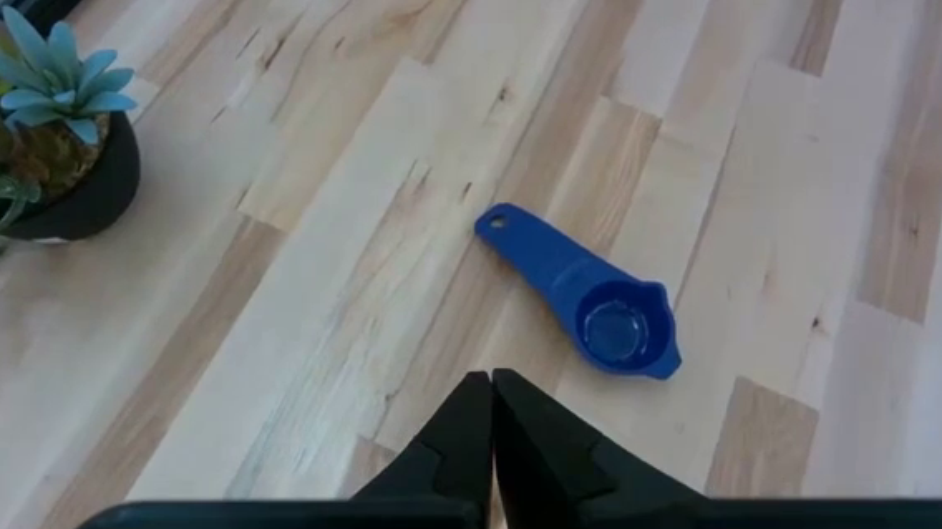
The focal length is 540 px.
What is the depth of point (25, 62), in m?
0.244
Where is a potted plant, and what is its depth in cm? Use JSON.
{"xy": [20, 140], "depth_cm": 22.9}
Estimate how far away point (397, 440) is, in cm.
28.1
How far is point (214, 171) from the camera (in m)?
0.334
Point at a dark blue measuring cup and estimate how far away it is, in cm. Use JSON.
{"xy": [612, 312], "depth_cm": 29.4}
